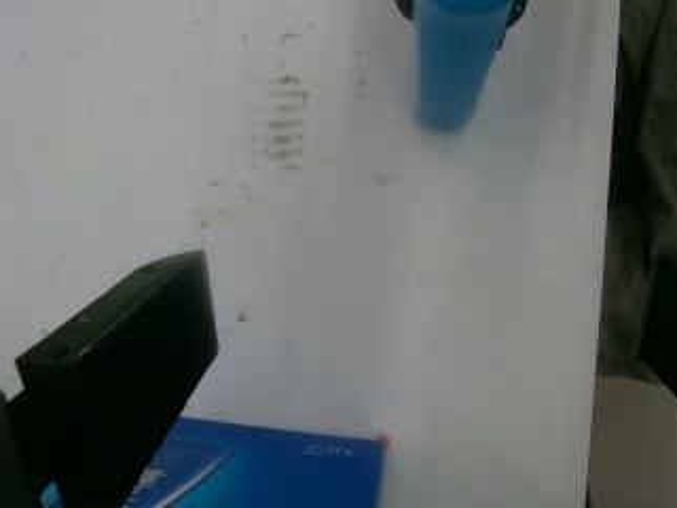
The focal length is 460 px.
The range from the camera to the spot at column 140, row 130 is 36.3 centimetres.
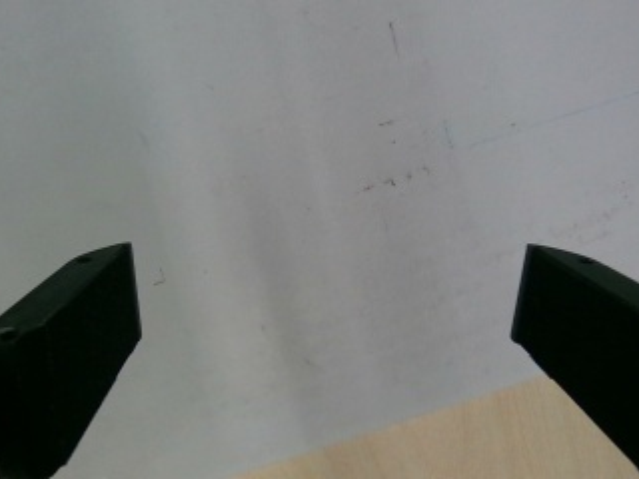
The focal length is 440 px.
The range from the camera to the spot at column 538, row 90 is 21.7 centimetres.
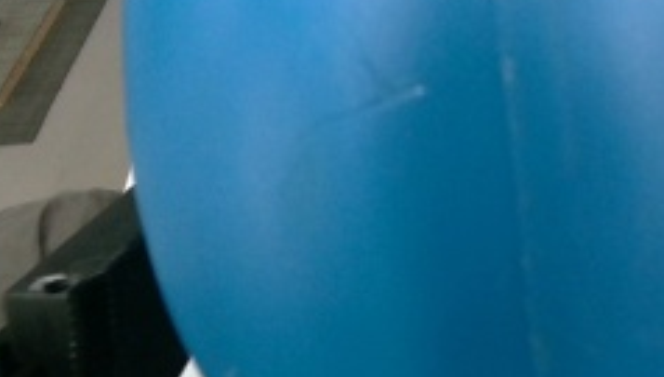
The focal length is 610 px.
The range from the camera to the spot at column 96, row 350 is 6.9 centimetres.
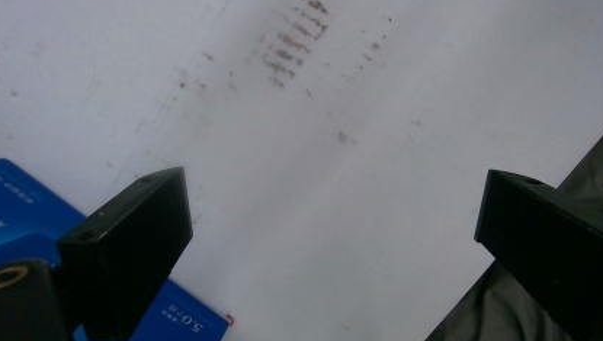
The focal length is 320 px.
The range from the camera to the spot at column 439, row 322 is 26.8 centimetres.
